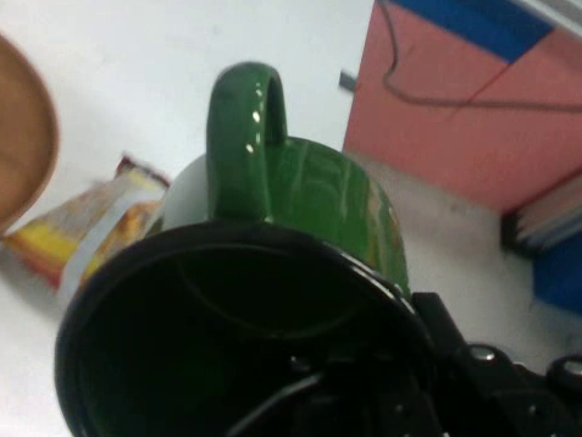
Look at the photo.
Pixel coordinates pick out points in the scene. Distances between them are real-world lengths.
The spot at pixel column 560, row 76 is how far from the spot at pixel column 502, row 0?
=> 6.8 inches
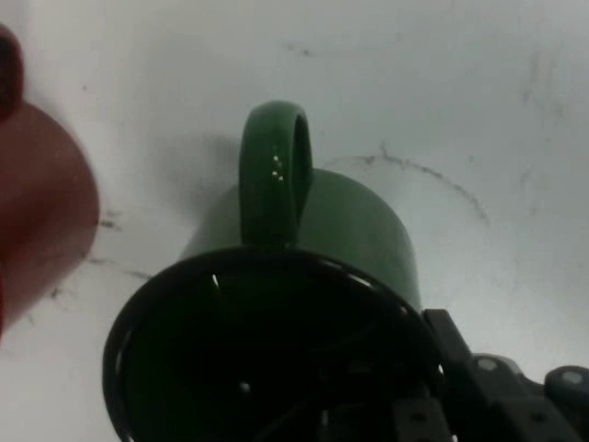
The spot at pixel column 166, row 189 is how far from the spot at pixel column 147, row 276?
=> 1.5 inches
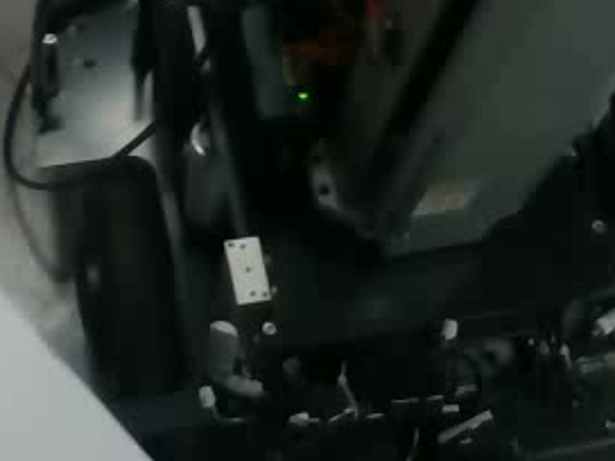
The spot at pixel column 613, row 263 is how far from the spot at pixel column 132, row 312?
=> 13.6 inches
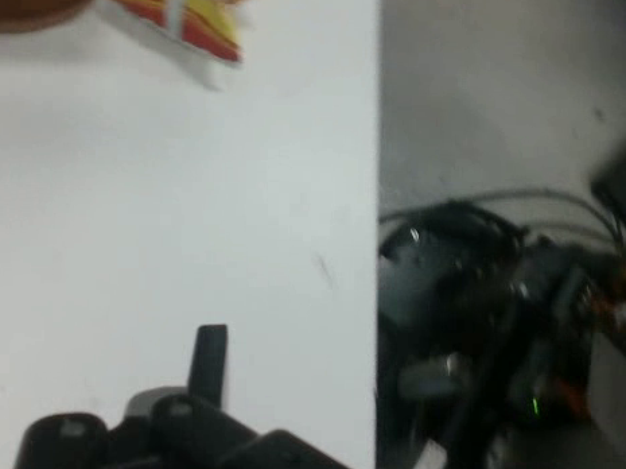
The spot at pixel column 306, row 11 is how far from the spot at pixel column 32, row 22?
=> 6.4 inches
